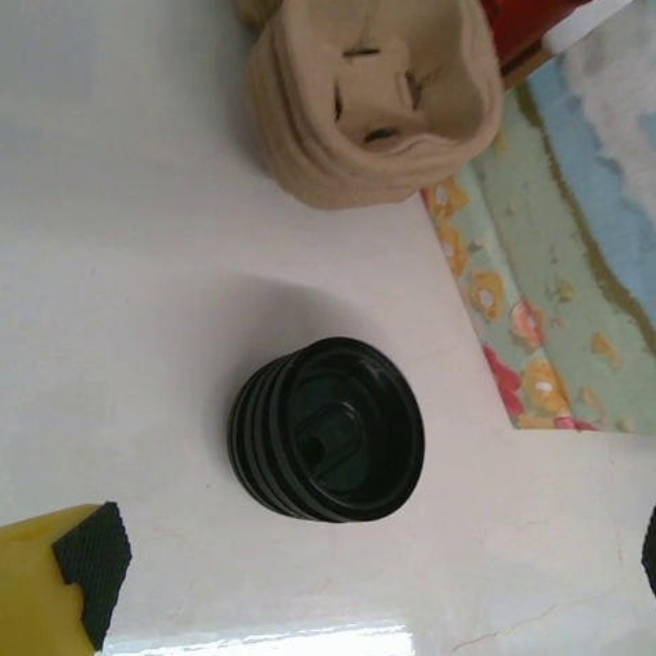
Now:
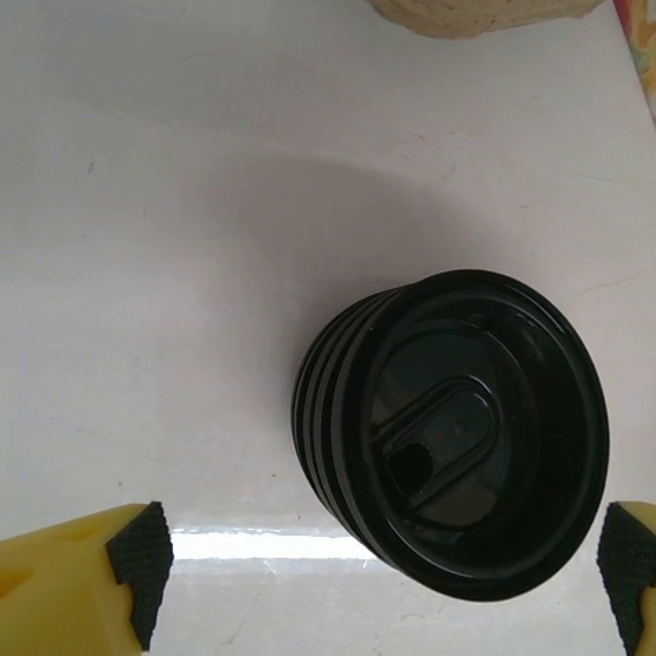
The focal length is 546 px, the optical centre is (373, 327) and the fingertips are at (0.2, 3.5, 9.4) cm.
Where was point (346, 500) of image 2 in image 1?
[281, 466]
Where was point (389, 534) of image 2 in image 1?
[308, 485]
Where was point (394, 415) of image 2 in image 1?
[301, 422]
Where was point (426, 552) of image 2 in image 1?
[331, 495]
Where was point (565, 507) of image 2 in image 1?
[402, 473]
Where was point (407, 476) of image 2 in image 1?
[312, 456]
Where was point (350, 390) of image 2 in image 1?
[282, 399]
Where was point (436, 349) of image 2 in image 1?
[323, 384]
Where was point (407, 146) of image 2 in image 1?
[297, 267]
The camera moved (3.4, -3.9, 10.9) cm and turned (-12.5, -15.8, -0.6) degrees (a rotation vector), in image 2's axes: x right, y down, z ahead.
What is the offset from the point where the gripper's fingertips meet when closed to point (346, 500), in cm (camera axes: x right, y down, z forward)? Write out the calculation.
In image 1: (281, 466)
Lens distortion: small
Corrected for the turn = (281, 466) rotated by (12.5, 15.8, 0.6) degrees = (433, 343)
Shift in y = 343 - 500 = -157 px
Pixels from centre = 343 - 327 = 16 px
Depth = (focal length * move down - pixels from centre * move ahead) / shift = (546 * (-3.9) - 16 * 10.9) / (-157) = (-2129.4 - 174.4) / (-157) = -2303.8 / (-157) = 14.7 cm
Right of the camera = (x - centre x) * depth / focal length = (346 - 373) * 14.7 / 546 = -0.7 cm
Down from the camera = (y - centre y) * depth / focal length = (500 - 327) * 14.7 / 546 = 4.7 cm
Offset = (right, down, depth) - fingertips = (-0.7, 4.7, 14.7) - (0.2, 3.5, 9.4) = (-0.9, 1.2, 5.3) cm
Between the fingers? no
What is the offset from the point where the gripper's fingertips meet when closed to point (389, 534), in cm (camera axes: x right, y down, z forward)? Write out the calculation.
In image 1: (308, 485)
Lens distortion: small
Corrected for the turn = (308, 485) rotated by (12.5, 15.8, 0.6) degrees = (459, 362)
Shift in y = 362 - 534 = -172 px
Pixels from centre = 362 - 327 = 35 px
Depth = (focal length * move down - pixels from centre * move ahead) / shift = (546 * (-3.9) - 35 * 10.9) / (-172) = (-2129.4 - 381.5) / (-172) = -2510.9 / (-172) = 14.6 cm
Right of the camera = (x - centre x) * depth / focal length = (389 - 373) * 14.6 / 546 = 0.4 cm
Down from the camera = (y - centre y) * depth / focal length = (534 - 327) * 14.6 / 546 = 5.5 cm
Offset = (right, down, depth) - fingertips = (0.4, 5.5, 14.6) - (0.2, 3.5, 9.4) = (0.2, 2.0, 5.2) cm
Between the fingers? no
